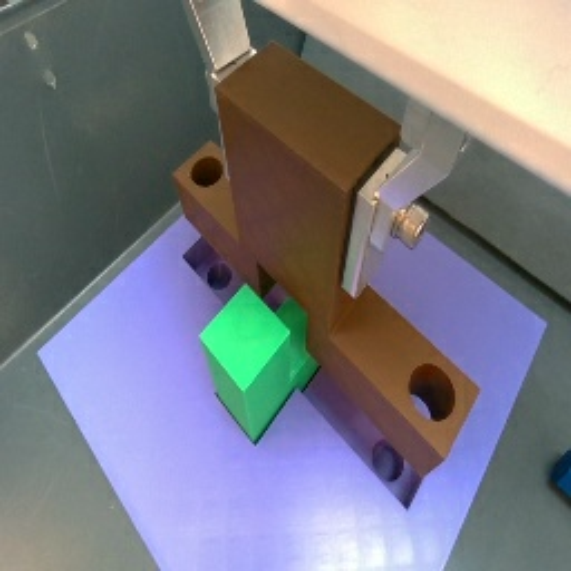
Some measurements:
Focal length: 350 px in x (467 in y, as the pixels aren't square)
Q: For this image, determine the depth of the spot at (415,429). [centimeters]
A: ~14 cm
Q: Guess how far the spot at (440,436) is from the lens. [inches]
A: ~5 in
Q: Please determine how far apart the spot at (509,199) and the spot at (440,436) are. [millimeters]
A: ~226 mm
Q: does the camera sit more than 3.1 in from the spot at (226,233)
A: yep
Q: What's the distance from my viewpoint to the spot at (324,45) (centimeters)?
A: ~36 cm
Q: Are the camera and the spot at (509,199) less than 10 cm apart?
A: nope
